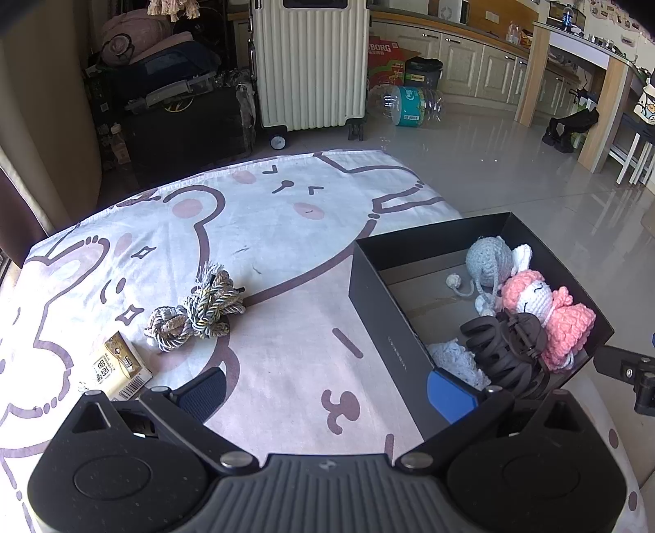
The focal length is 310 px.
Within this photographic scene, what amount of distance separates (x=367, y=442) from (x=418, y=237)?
178mm

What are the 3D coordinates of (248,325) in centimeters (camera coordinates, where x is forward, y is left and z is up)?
(27.0, 7.0, -2.4)

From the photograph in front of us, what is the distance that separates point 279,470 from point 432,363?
13.7 cm

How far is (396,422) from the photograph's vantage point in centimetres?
21.5

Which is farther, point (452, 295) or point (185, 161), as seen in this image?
point (185, 161)

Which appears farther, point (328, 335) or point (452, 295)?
point (452, 295)

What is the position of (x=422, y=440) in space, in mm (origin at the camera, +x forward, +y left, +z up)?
(205, -73, -107)

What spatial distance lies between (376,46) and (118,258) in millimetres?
1273

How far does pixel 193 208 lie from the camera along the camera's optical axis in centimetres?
39.1

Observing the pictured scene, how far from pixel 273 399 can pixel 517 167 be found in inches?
46.59

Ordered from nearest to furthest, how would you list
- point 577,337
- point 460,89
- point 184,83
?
point 577,337 → point 184,83 → point 460,89

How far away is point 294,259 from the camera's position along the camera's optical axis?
0.322 m

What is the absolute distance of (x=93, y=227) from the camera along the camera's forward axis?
0.369m

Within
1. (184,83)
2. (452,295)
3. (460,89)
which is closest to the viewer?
(452,295)

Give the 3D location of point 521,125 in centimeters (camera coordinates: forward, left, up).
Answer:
(136.5, -120.1, 107.1)

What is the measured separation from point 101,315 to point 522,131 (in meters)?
1.960

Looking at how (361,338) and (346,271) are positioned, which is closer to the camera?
(361,338)

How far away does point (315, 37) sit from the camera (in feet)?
2.095

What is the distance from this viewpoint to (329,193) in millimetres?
410

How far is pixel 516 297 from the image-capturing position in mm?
246

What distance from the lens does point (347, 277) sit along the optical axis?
306 millimetres

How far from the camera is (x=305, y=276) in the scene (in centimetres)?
30.7

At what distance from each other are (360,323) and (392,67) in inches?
50.55
